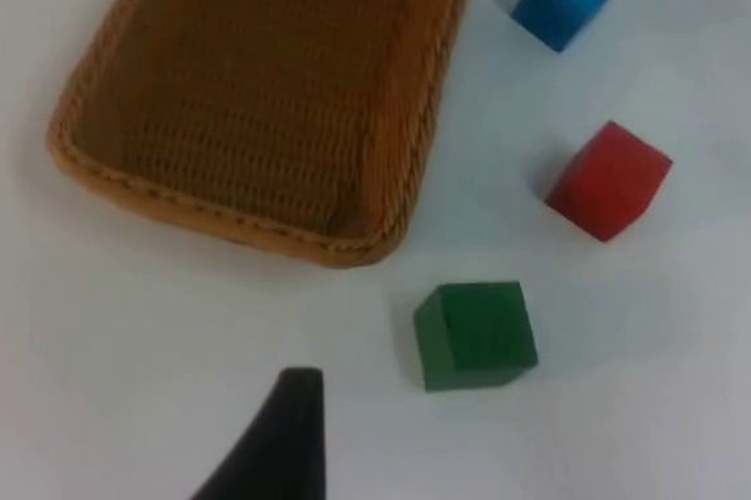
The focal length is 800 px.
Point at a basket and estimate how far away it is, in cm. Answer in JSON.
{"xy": [250, 100], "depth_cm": 50.7}
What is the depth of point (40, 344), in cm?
42.0
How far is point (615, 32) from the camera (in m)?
0.625
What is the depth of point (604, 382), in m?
0.484
